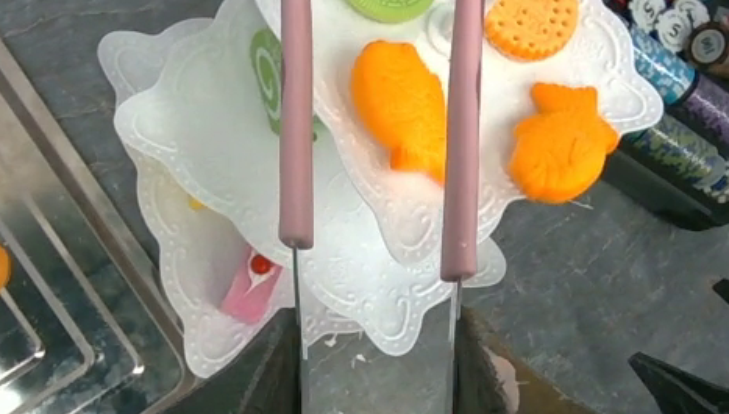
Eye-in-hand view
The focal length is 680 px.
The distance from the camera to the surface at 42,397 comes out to 43cm.
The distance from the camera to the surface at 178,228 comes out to 47cm.
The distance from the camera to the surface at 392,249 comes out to 25cm.
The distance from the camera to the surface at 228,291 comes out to 48cm.
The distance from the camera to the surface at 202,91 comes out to 36cm.
